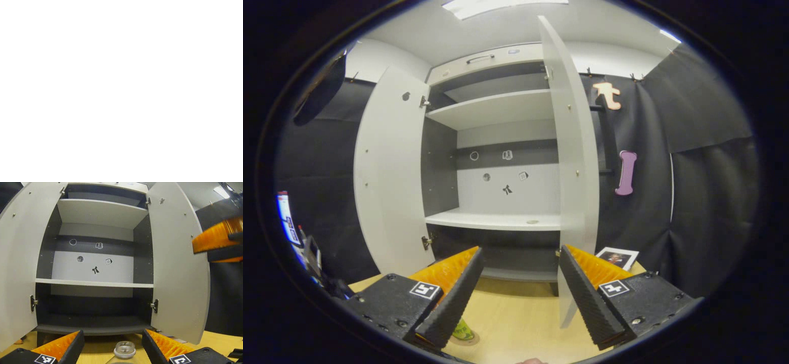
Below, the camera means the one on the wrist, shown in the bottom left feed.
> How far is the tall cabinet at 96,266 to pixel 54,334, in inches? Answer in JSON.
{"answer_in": 19.2}
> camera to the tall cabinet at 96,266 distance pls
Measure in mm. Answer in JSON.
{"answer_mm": 661}
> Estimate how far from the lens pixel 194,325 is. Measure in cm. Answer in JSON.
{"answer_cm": 24.6}
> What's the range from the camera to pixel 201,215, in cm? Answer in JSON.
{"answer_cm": 90.3}
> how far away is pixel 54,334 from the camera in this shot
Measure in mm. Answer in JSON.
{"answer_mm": 464}
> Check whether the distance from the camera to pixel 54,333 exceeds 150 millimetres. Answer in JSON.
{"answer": true}
